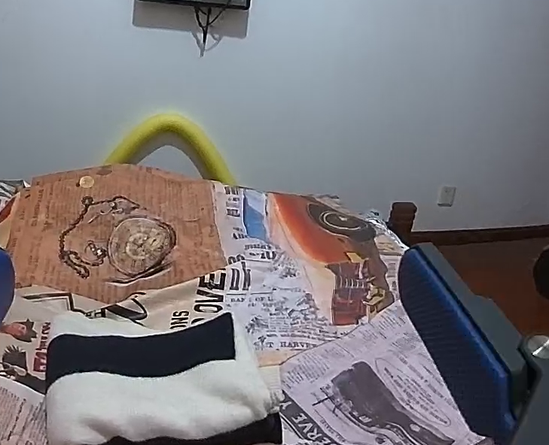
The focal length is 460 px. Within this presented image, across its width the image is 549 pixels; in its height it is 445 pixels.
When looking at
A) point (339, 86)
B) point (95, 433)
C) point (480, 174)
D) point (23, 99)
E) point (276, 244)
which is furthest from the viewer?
point (480, 174)

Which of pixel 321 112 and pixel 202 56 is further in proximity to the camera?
pixel 321 112

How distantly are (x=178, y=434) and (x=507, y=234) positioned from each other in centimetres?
233.3

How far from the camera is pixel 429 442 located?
0.434 metres

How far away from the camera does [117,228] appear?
0.830m

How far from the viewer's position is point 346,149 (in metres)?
1.846

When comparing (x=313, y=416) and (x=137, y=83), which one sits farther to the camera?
(x=137, y=83)

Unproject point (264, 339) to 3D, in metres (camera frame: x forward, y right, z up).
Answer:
(0.576, -0.009, -0.149)

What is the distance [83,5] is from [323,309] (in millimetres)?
1356

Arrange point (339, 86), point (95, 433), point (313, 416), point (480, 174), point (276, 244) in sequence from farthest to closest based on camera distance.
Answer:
point (480, 174)
point (339, 86)
point (276, 244)
point (313, 416)
point (95, 433)

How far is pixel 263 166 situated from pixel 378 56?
2.068 ft

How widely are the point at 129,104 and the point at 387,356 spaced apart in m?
1.356

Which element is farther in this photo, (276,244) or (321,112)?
(321,112)

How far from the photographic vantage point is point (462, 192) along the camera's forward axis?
2088mm

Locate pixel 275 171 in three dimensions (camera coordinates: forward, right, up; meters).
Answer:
(1.819, 0.003, 0.199)

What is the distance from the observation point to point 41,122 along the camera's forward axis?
153.4 centimetres

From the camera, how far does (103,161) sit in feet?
5.408

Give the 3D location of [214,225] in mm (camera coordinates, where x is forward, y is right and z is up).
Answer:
(906, -117, -7)

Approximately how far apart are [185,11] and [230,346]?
4.465ft

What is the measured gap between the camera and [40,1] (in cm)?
134.4

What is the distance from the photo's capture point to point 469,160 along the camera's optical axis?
2.020 m

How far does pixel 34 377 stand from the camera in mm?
461

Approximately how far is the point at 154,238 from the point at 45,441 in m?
0.485
